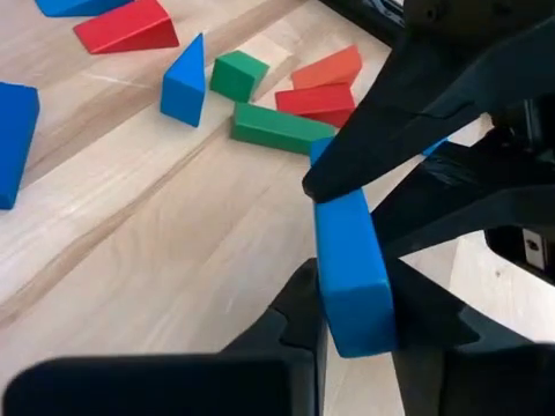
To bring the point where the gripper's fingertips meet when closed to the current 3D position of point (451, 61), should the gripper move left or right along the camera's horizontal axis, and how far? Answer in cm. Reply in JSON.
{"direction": "right", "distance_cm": 2.8}

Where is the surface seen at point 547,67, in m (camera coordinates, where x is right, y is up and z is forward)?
(0.070, 0.036, 0.090)

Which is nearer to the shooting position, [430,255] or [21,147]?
[21,147]

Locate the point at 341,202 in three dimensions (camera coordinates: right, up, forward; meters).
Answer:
(0.018, 0.001, 0.103)

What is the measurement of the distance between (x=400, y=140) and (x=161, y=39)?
0.242 meters

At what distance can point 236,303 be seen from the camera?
195mm

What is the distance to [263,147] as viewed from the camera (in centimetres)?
26.4

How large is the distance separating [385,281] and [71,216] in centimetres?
17.4

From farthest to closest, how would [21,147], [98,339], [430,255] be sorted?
[430,255] → [21,147] → [98,339]

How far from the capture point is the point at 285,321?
0.224 ft

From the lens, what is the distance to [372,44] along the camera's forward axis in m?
0.406

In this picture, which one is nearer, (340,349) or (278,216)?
(340,349)

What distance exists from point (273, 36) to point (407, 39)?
254mm

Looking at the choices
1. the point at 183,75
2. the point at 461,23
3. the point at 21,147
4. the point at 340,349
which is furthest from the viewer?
the point at 183,75

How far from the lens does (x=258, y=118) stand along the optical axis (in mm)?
258

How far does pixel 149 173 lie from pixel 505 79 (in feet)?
0.612

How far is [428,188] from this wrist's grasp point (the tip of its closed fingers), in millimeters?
46

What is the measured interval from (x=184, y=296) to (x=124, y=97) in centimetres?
14.0

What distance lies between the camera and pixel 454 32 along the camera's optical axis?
10.7 centimetres

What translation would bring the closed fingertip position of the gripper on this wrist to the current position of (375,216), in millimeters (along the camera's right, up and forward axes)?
(12, 16, 18)

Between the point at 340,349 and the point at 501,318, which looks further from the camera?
the point at 501,318

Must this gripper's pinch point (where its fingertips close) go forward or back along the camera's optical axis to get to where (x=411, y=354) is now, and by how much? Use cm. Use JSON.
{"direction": "back", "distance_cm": 3.7}

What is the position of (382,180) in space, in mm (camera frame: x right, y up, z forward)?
(79, 21, 277)

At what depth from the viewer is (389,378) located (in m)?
0.195

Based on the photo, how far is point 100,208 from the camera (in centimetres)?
20.3

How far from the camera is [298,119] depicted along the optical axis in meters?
0.270

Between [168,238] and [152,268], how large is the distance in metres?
0.019
